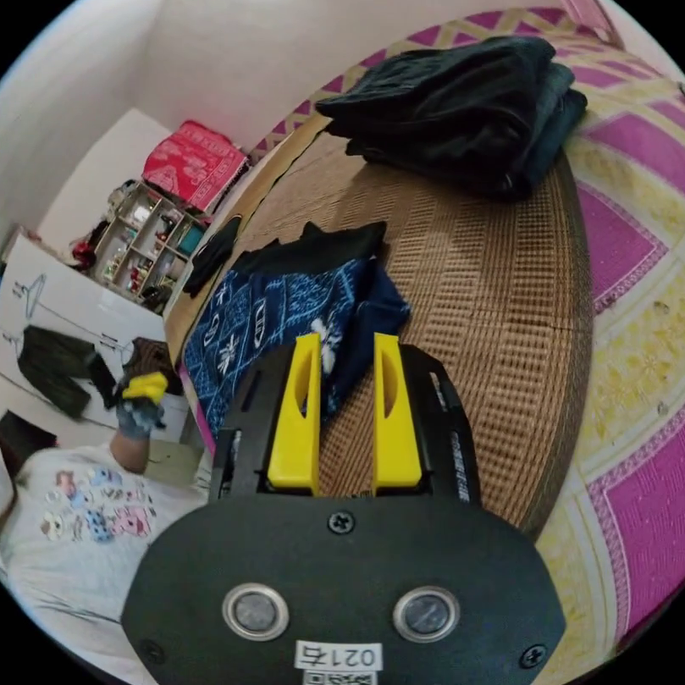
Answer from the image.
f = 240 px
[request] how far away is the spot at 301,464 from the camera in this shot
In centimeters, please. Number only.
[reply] 6.5
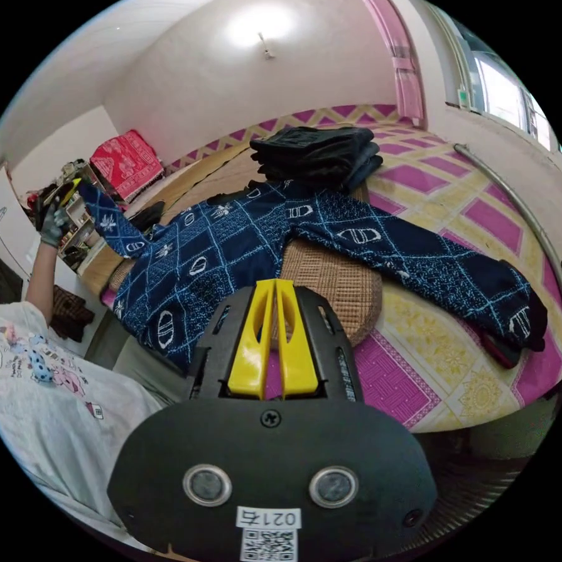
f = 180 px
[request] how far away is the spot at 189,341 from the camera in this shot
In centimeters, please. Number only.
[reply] 30.8
